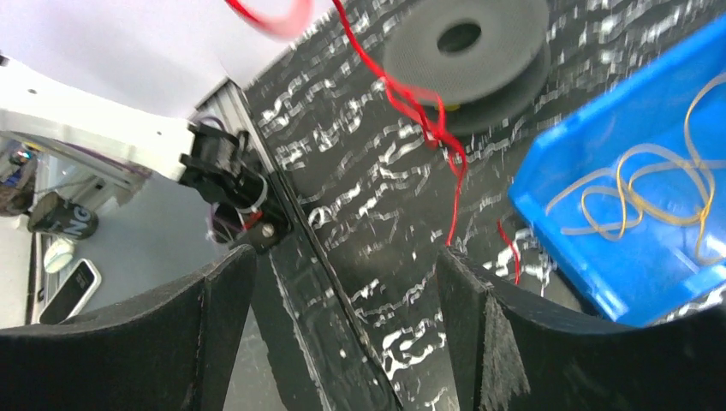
When the grey perforated plastic spool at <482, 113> is dragged toward the photo's centre, which side of it leads, right or left?

Left

Sideways bump of the grey perforated plastic spool with the gripper: trailing edge is left or right, camera view?

Left

Taking x to grow rightward, would the offset dx = x_object - x_centre for the blue bin at <639, 274> be positive or negative?

Positive

